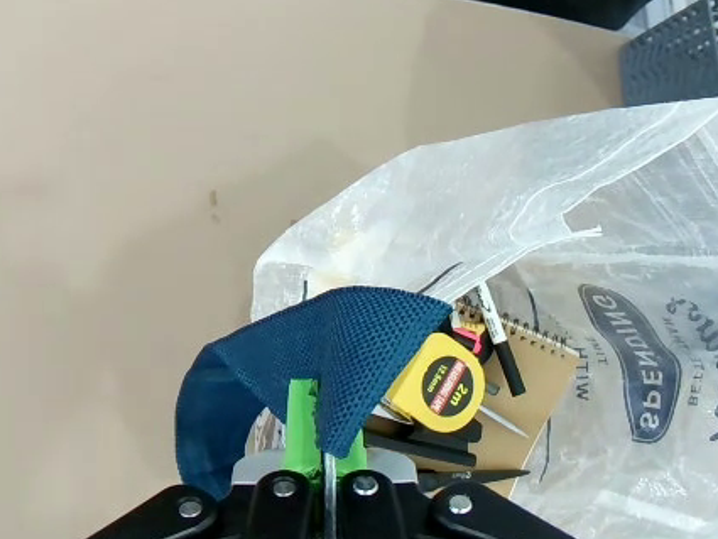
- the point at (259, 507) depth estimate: 4 in
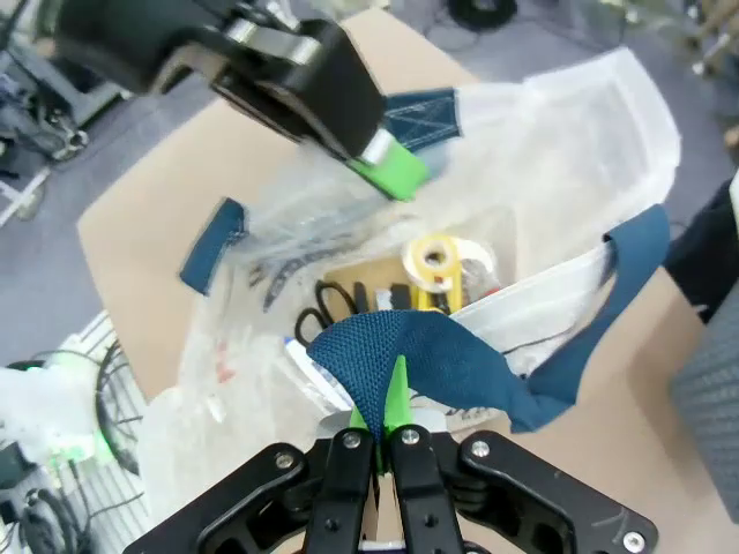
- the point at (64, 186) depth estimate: 74 in
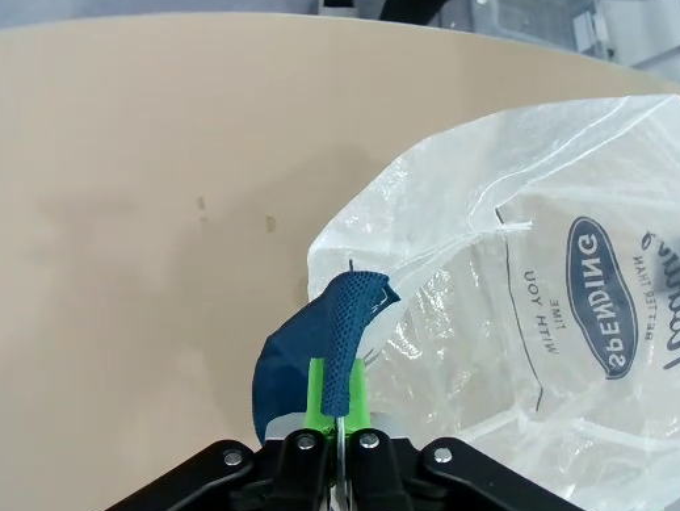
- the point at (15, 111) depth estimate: 13 in
